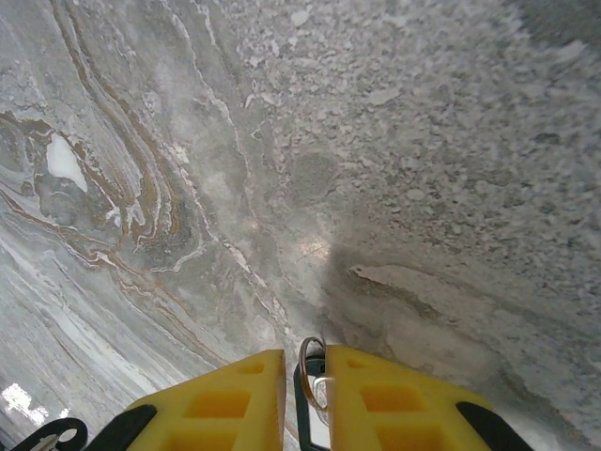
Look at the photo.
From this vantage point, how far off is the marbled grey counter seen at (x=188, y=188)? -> 10.4 cm from the camera.
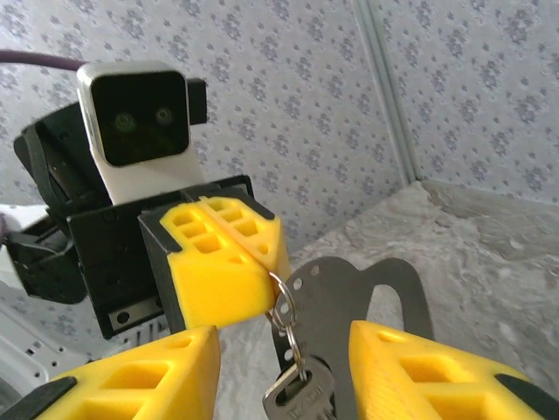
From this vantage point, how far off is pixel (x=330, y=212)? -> 86.3 cm from the camera.
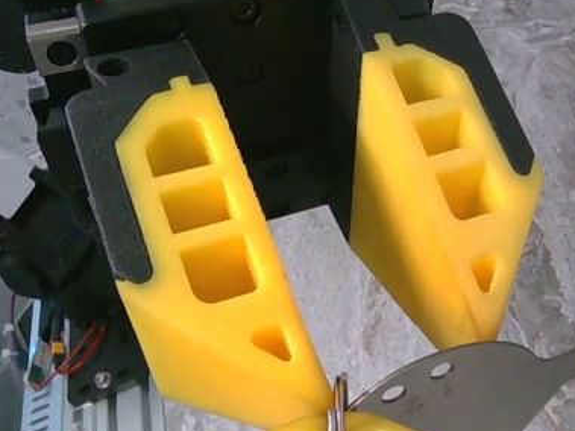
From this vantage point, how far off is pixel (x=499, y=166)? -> 10.9 cm from the camera.
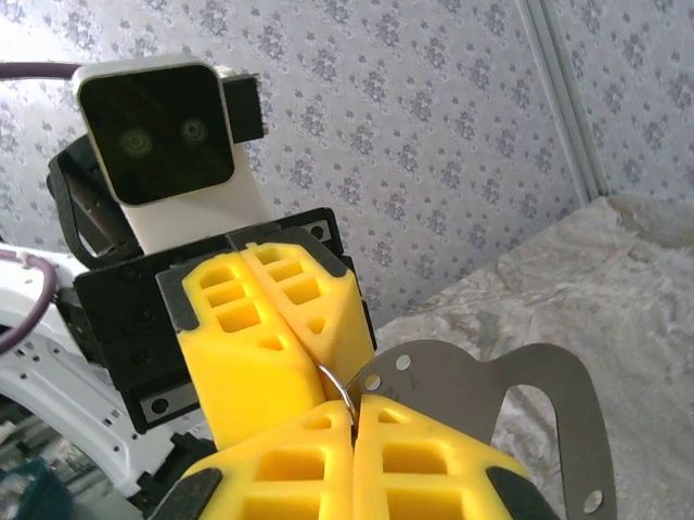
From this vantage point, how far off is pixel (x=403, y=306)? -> 80.6 cm from the camera.
